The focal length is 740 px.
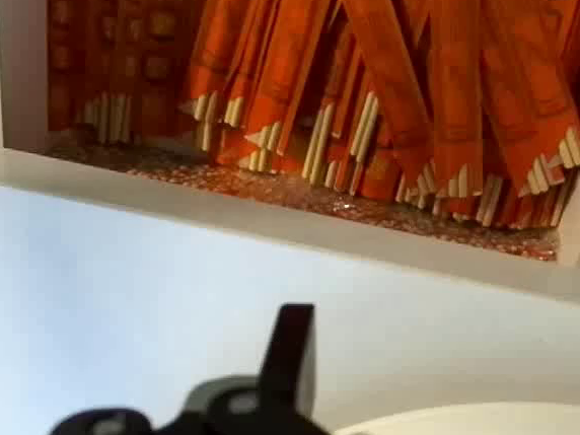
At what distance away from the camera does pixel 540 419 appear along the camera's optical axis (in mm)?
324

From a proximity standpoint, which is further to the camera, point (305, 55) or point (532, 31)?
point (305, 55)

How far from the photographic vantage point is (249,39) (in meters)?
0.446

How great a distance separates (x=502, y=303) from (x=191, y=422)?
0.796ft

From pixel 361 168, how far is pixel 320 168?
0.086ft

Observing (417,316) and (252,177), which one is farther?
(252,177)

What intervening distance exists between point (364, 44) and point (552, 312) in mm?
186

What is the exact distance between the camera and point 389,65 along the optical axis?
42.2 cm

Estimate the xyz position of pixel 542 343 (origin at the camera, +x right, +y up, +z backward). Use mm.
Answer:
(119, -59, -336)

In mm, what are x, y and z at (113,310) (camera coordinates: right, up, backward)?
(-87, -47, -383)

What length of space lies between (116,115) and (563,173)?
27.9 cm

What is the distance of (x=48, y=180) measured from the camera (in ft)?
1.230

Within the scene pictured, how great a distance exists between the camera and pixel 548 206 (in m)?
0.442

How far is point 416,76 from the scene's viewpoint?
1.384 ft

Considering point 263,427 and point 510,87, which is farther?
point 510,87

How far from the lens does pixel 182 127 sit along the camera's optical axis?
0.487 m

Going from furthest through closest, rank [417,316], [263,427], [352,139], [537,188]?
[352,139] → [537,188] → [417,316] → [263,427]

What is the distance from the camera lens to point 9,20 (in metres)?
0.418

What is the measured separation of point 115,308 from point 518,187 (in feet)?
0.759

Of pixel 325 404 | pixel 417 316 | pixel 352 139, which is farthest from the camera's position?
pixel 352 139

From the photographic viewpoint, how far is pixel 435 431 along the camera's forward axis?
33.3 cm

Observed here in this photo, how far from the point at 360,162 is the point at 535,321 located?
0.551 ft

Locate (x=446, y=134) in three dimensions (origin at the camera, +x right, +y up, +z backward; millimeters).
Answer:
(89, 47, -418)
